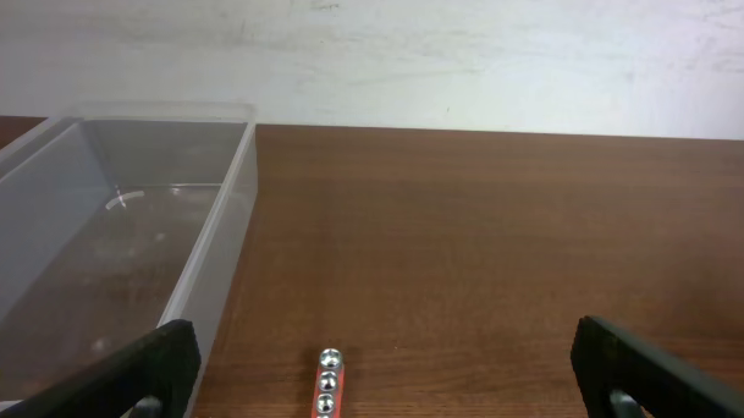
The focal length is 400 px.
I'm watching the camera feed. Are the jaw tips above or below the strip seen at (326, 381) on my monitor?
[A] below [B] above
B
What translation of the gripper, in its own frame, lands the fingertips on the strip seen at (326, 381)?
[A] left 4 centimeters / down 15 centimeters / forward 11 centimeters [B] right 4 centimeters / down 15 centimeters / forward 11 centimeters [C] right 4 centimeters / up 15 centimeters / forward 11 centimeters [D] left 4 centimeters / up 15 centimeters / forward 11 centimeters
A
